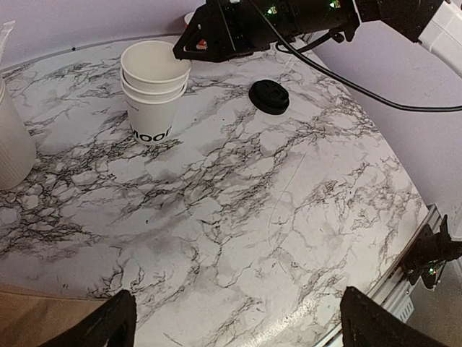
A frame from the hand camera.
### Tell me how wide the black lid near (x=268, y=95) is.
approx. 86mm

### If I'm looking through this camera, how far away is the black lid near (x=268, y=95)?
approx. 475mm

